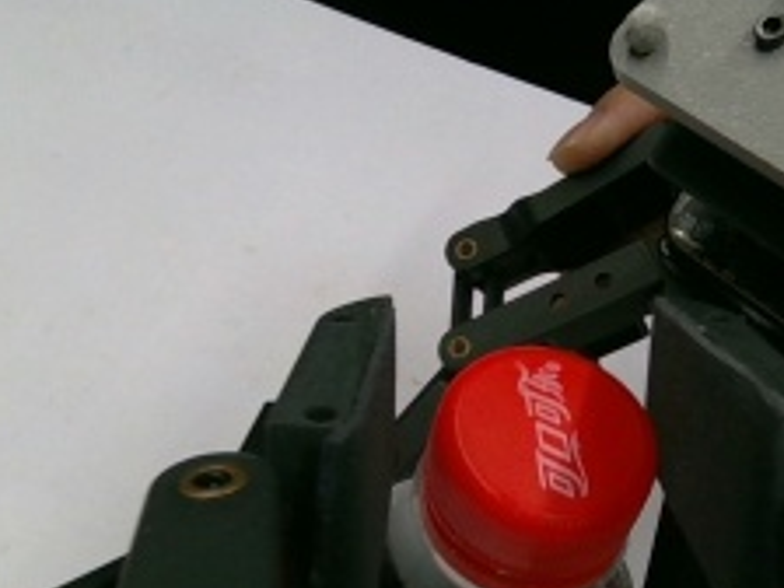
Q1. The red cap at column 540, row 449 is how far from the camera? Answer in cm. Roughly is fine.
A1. 10

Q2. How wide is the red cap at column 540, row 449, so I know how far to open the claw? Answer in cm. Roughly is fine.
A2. 3

